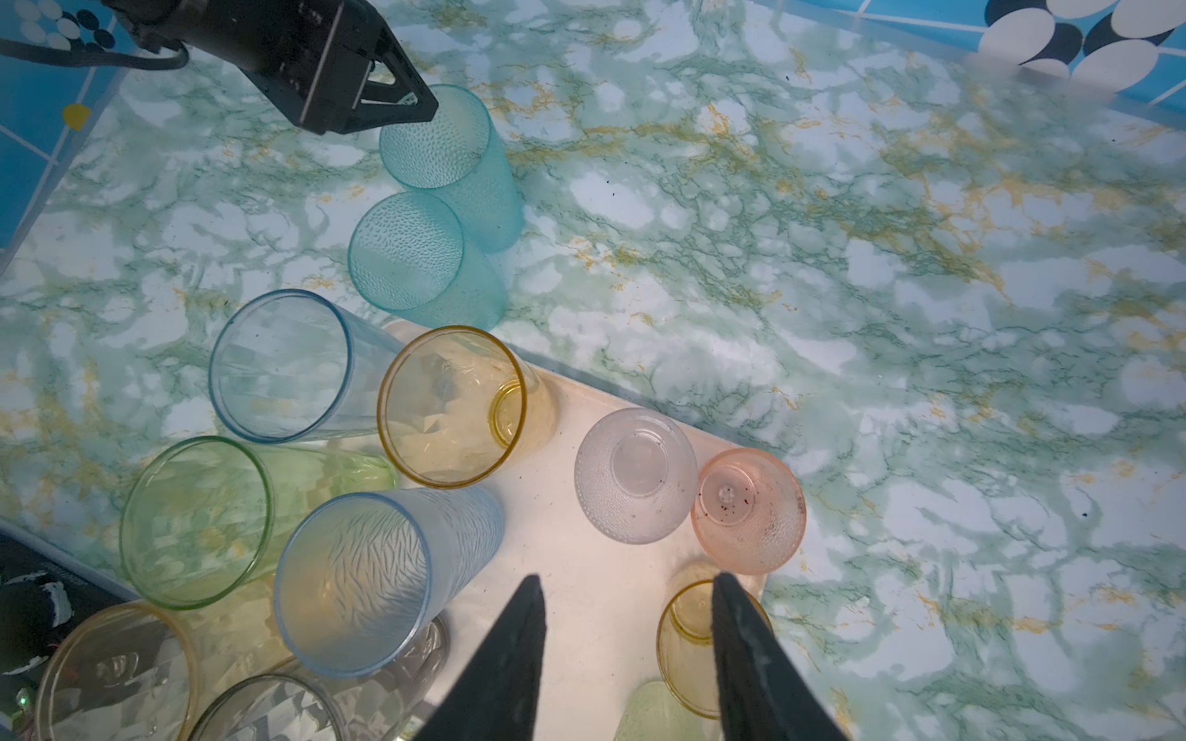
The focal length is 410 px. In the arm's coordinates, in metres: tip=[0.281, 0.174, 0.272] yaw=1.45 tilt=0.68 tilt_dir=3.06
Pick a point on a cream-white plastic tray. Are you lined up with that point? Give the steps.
Cream-white plastic tray: at (611, 585)
Where the gripper would land if lowered vertically: (628, 509)
Error right in the picture ≈ -0.015 m
Error up in the picture ≈ -0.066 m
Picture right, in the arm's axes = (cos(yaw), sin(yaw)) = (cos(1.45), sin(1.45)) = (0.121, 0.993)
Picture up, in the arm's axes = (-sin(yaw), cos(yaw)) = (-0.993, 0.121)
Move = error right · picture right + error up · picture up = -0.015 · (0.121, 0.993) + (-0.066) · (-0.993, 0.121) = (0.064, -0.023) m
Goal = tip + move = (0.281, 0.174) + (0.064, -0.023) = (0.345, 0.151) m
Length of the move = √(0.064² + (-0.023)²) = 0.068 m
Lined up (within 0.02 m)? 0.068 ≥ 0.02, so no
